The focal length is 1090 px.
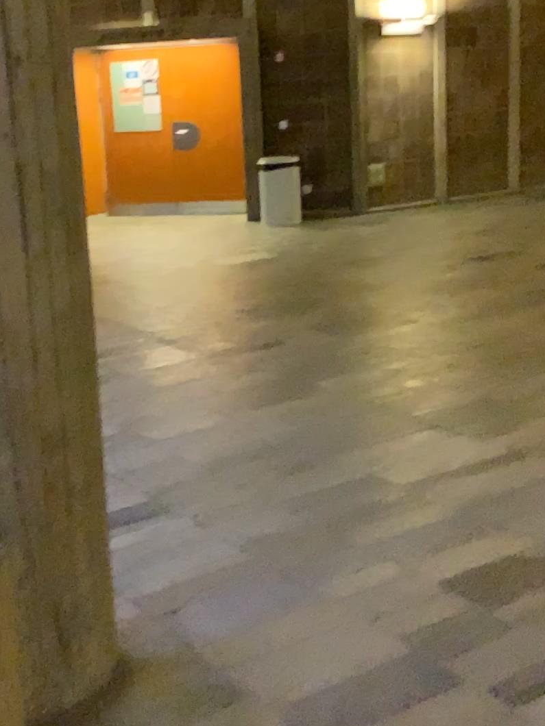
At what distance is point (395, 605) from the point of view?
10.3 ft

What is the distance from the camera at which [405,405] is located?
4.97 metres

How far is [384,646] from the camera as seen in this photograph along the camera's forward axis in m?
2.92

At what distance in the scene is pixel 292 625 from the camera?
304 centimetres

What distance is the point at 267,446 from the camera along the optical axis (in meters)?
4.52

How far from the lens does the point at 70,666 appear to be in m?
2.64

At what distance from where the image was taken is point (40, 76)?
2297 millimetres

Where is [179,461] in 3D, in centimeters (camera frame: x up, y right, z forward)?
(-39, -37, 440)

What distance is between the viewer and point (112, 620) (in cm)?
304

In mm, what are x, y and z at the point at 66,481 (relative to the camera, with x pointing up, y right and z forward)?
(-277, -482, 2561)

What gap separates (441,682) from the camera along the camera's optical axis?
8.96 ft
